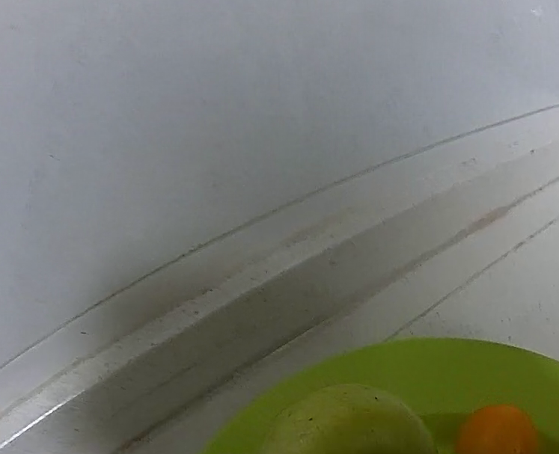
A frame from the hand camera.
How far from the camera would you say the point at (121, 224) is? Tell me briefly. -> The point at (121, 224) sits about 15.4 cm away.
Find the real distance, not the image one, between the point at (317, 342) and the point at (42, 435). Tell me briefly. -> About 13.3 cm, straight-line.
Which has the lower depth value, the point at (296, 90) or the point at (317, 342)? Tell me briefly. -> The point at (296, 90).
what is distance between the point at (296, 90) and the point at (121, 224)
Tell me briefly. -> I get 8.0 cm.
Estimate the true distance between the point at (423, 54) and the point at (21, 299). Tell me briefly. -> Roughly 19.5 cm.
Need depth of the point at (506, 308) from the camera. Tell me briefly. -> It's 22.3 cm away.
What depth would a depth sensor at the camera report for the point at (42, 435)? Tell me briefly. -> That's 14.9 cm.
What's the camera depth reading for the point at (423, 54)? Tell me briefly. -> About 20.2 cm.
